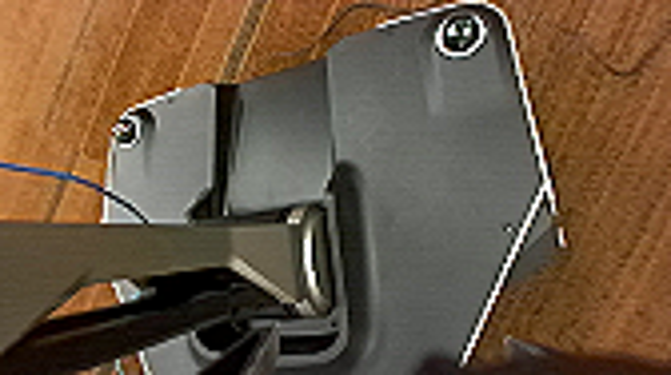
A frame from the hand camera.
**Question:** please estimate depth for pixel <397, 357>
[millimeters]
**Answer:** about 368 mm

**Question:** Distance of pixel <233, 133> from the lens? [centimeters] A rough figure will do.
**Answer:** about 56 cm

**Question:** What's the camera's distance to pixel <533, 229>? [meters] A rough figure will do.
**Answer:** about 0.36 m

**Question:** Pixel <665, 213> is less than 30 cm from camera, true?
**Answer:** no

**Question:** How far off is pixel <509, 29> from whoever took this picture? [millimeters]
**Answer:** about 401 mm

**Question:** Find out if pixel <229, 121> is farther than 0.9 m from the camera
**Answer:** no

